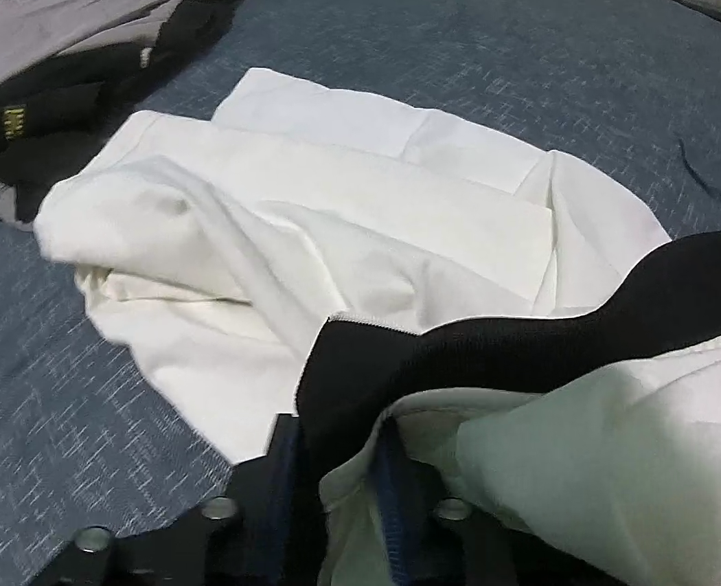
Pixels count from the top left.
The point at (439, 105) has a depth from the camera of twenty-four centimetres.
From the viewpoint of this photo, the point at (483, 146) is twenty centimetres away.
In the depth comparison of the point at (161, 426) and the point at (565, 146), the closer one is the point at (161, 426).
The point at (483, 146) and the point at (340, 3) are thirty centimetres apart.
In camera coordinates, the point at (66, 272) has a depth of twenty centimetres.
